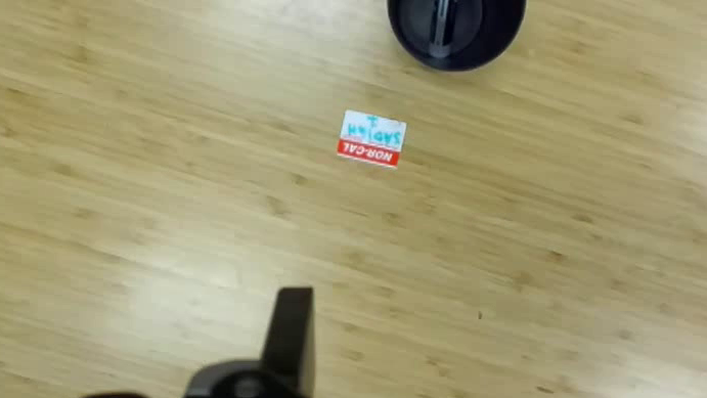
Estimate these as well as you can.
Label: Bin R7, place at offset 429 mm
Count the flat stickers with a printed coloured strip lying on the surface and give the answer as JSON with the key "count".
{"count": 1}
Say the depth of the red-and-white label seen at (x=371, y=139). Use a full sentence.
Relative to the camera, the red-and-white label seen at (x=371, y=139) sits at a depth of 62.3 centimetres.
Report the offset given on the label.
The offset on the label is 429 mm.
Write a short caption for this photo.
Label and round black object on a wooden surface
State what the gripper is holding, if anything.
Nothing visible
